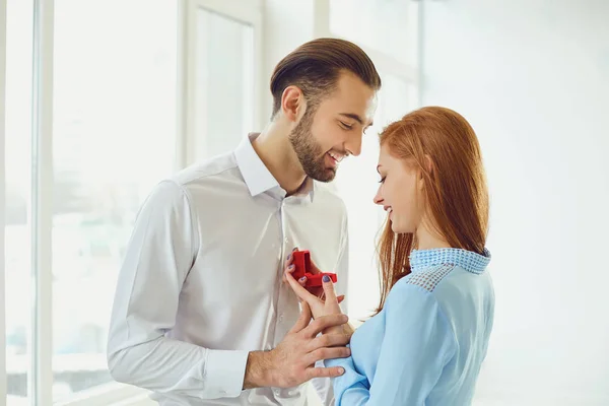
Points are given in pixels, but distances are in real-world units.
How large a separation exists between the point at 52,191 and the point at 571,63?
3.71 metres

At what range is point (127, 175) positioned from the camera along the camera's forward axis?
249cm

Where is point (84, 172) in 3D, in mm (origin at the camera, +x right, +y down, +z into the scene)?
(-679, -96, 2264)

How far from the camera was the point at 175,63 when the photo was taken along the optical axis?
8.81ft

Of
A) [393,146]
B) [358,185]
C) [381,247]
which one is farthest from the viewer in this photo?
[358,185]

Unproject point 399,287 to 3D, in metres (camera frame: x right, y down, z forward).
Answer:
(0.17, 0.15, 1.28)

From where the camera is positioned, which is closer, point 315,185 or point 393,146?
point 393,146

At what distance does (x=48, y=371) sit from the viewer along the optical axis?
2.07 meters

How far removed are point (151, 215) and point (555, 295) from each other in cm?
379

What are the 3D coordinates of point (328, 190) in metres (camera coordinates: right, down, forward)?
(0.06, -0.03, 1.98)

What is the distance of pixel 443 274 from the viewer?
130 cm

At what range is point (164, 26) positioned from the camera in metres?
2.67

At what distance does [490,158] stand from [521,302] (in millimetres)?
990

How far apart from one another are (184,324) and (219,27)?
1.64 metres

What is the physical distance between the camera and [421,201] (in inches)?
55.5

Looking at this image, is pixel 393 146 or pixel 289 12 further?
pixel 289 12

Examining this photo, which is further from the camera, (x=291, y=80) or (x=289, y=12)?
(x=289, y=12)

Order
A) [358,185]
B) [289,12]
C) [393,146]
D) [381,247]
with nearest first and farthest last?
1. [393,146]
2. [381,247]
3. [289,12]
4. [358,185]

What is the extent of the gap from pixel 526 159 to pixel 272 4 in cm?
234

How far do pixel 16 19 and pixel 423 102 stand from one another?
12.2 feet

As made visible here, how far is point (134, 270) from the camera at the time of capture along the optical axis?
5.05 ft

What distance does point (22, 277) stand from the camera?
2008mm

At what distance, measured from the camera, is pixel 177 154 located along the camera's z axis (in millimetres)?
2678
